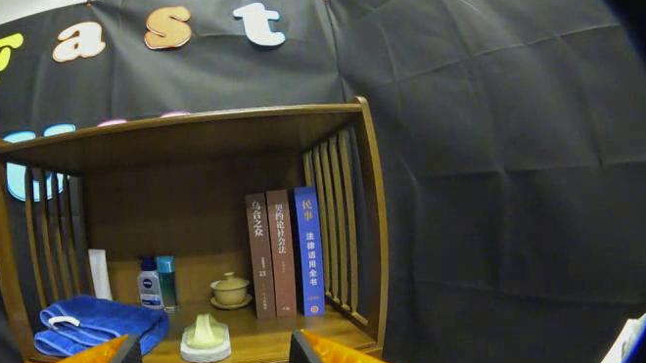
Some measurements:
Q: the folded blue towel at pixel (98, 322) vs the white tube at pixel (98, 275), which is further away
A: white tube
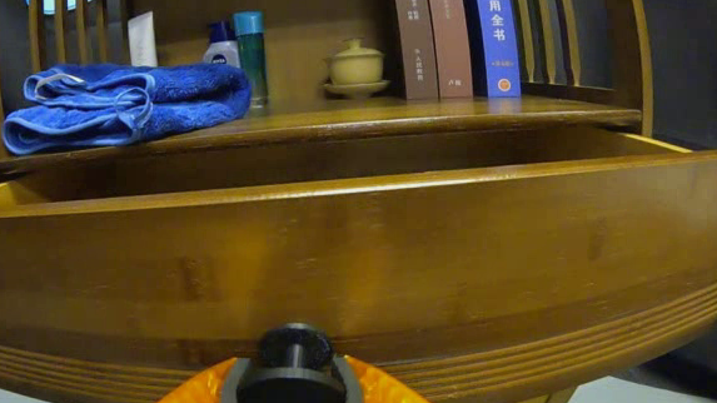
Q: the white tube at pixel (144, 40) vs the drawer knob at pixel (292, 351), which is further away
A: white tube
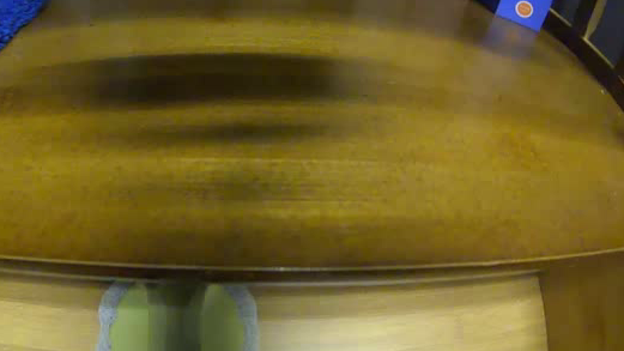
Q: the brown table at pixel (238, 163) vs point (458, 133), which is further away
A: point (458, 133)
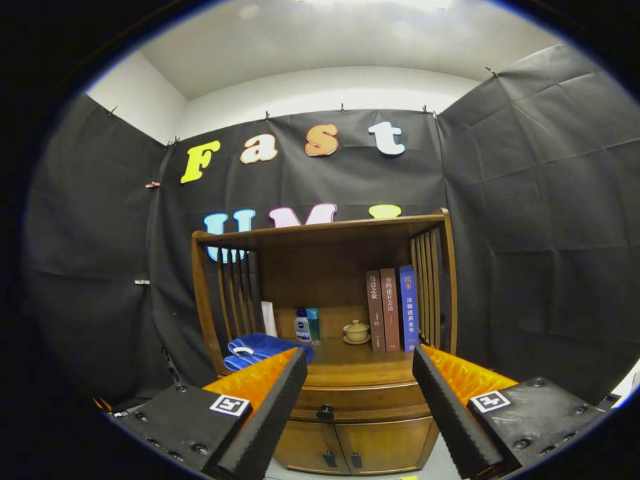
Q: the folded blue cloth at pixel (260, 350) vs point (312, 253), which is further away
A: point (312, 253)
